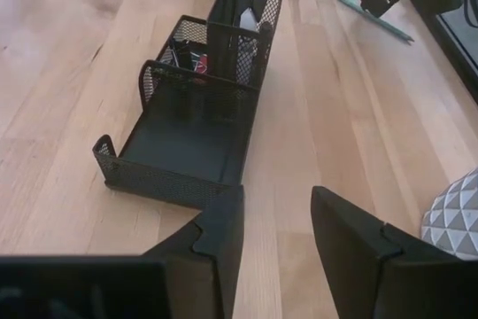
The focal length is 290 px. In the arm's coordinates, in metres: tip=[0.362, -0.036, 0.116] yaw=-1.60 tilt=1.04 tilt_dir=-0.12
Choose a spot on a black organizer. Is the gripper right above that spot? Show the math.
Black organizer: pixel (204, 141)
Spot straight below the gripper: (237, 290)
Error right in the image ≈ -0.037 m
Error up in the image ≈ 0.126 m
Image right, in the arm's axes = (cos(yaw), sin(yaw)) = (cos(-1.60), sin(-1.60)) = (-0.029, -1.000)
Image up, in the arm's axes = (-sin(yaw), cos(yaw)) = (1.000, -0.029)
Move = error right · image right + error up · image up = -0.037 · (-0.029, -1.000) + 0.126 · (1.000, -0.029) = (0.127, 0.033) m
New position = tip + move = (0.362, -0.036) + (0.127, 0.033) = (0.489, -0.003) m
Length of the move = √(0.127² + 0.033²) = 0.131 m
Lined up (within 0.02 m)? 0.131 ≥ 0.02, so no
